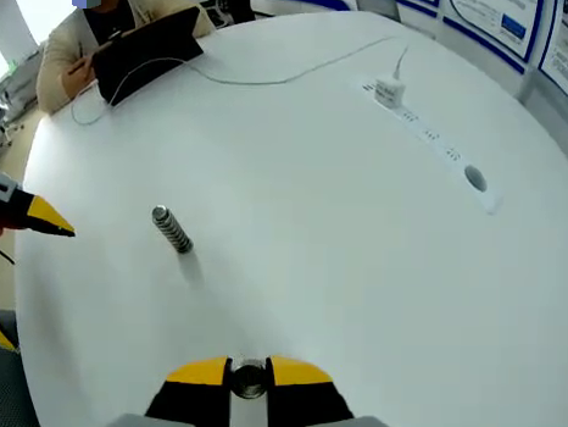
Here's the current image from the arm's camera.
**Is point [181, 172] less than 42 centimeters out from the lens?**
Yep.

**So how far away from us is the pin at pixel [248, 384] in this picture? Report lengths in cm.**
About 9.0 centimeters.

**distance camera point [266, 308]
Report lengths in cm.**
About 18.8 centimeters.

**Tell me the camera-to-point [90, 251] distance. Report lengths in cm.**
About 21.1 centimeters.

